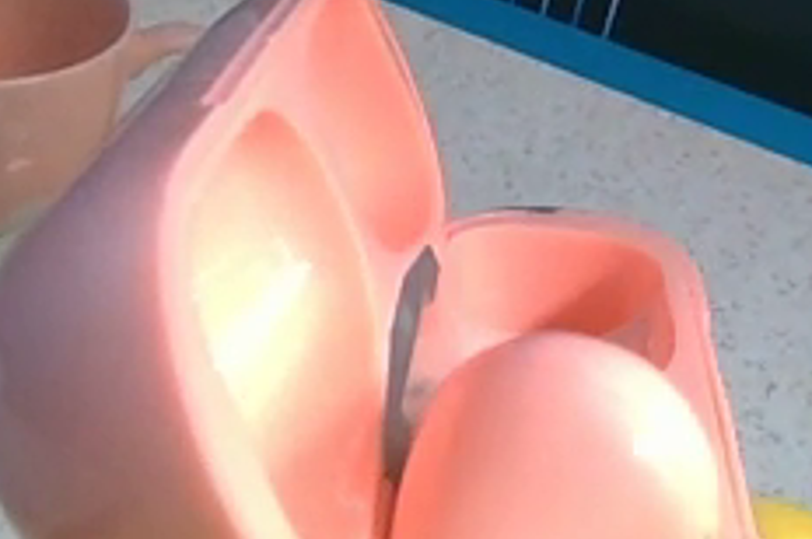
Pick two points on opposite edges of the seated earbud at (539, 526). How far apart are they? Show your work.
True size ~ 1.5 cm
Opposite edges: (390, 526), (719, 526)
Size in the image = 719 - 390 = 329 px
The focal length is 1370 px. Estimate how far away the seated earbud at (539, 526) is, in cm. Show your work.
Distance from the camera = focal length * true size / size in the image = 1370 * 1.5 / 329 = 6.2 cm
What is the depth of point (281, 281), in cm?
6.9
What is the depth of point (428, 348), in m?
0.082
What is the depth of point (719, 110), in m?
0.702
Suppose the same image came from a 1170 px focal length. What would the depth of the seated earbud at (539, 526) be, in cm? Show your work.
Distance from the camera = focal length * true size / size in the image = 1170 * 1.5 / 329 = 5.3 cm
